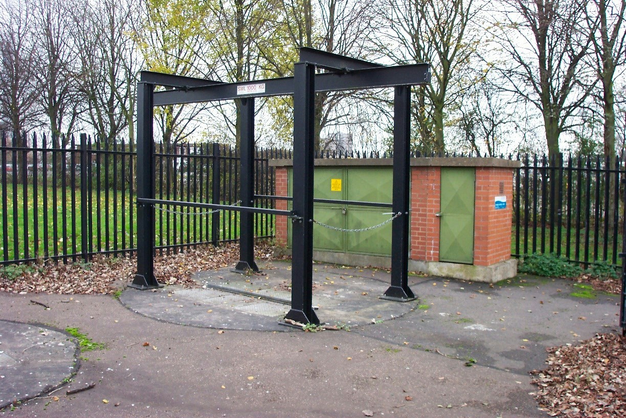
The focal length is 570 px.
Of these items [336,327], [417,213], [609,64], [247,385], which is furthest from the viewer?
[609,64]

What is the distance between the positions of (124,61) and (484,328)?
21062mm

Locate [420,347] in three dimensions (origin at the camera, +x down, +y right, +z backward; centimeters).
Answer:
(138, 108, -570)

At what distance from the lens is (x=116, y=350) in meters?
5.41

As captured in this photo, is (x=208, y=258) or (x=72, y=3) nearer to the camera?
(x=208, y=258)

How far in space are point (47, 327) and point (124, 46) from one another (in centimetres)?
2011

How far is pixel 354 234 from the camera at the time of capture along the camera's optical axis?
10477 mm

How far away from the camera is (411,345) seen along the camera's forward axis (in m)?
5.77

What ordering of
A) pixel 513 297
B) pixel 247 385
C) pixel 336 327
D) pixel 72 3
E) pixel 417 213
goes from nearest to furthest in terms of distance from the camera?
1. pixel 247 385
2. pixel 336 327
3. pixel 513 297
4. pixel 417 213
5. pixel 72 3

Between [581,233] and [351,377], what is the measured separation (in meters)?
13.8

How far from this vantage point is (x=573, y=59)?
594 inches

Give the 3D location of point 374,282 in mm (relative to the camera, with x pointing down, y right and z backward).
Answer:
(1161, 967, -9008)

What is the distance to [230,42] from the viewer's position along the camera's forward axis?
19203 millimetres

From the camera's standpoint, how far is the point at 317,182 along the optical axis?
10984 millimetres

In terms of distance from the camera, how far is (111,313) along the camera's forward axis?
22.2ft

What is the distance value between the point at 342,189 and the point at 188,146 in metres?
3.01

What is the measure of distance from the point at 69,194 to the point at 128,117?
635 centimetres

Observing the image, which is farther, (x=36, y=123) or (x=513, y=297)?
(x=36, y=123)

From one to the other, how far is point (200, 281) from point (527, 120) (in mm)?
13998

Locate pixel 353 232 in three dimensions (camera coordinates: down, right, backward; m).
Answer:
(0.43, 0.75, -10.57)

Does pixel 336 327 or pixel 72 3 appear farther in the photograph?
pixel 72 3

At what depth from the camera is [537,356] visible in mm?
5496

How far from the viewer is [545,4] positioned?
13.6 meters
